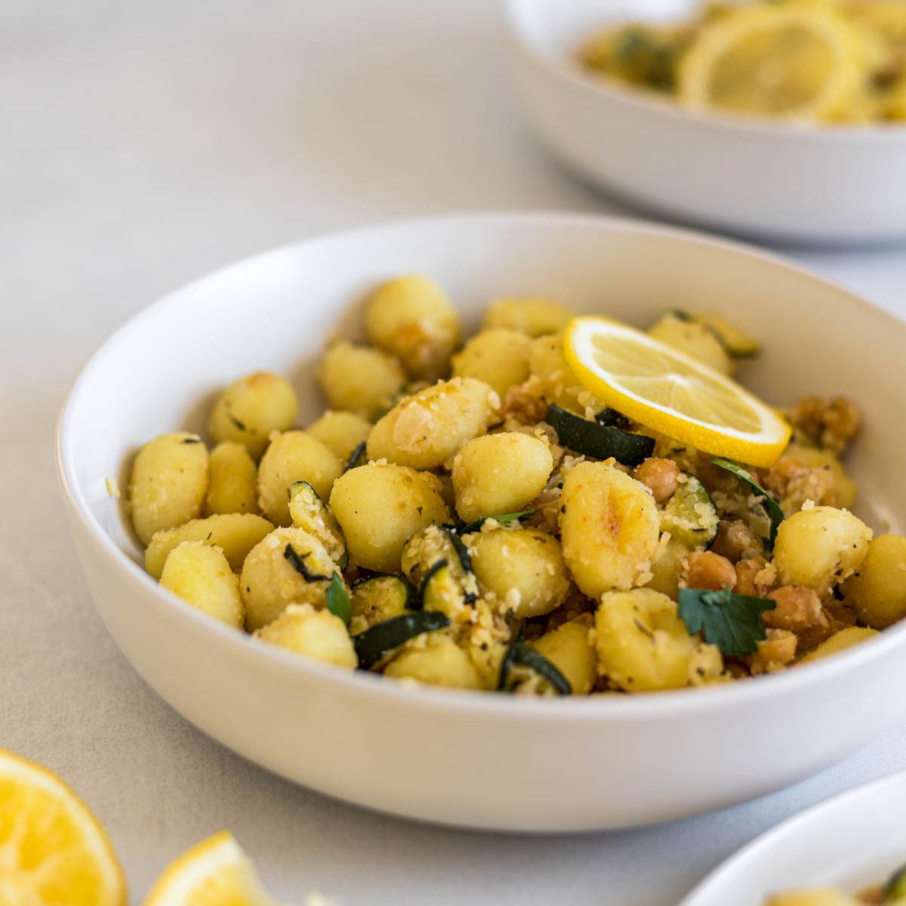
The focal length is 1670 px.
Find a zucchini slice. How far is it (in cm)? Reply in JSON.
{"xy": [598, 438], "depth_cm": 36.7}
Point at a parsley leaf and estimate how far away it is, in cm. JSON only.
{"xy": [725, 617], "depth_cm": 32.9}
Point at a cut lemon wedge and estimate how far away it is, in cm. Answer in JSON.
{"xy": [672, 391], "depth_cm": 38.1}
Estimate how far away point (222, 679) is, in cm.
30.5
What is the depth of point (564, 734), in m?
0.29
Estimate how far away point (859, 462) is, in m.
0.41
